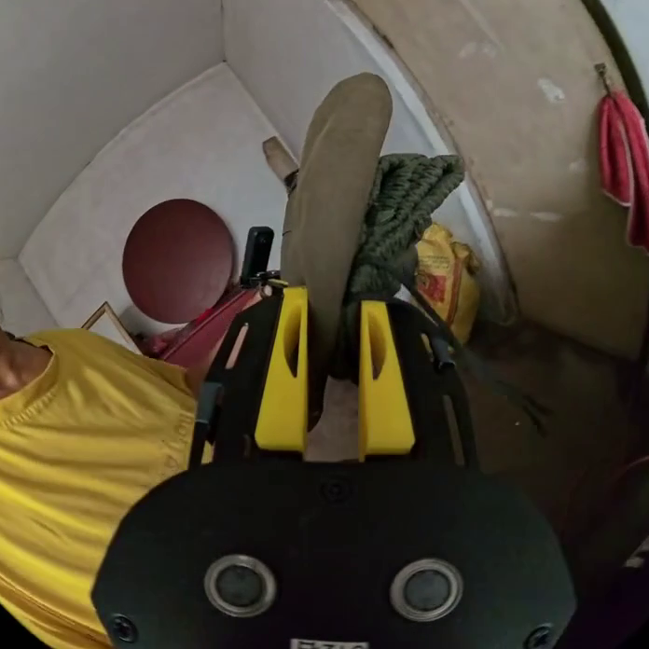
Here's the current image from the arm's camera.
[INFO] the spot at (288, 471) z-depth: 5.3 cm
[INFO] the spot at (443, 472) depth: 5.2 cm
[INFO] the spot at (399, 489) range from camera: 5.0 cm
[INFO] the spot at (365, 495) distance from viewpoint: 4.9 cm
[INFO] range the spot at (443, 472) to the spot at (288, 471): 3.4 cm
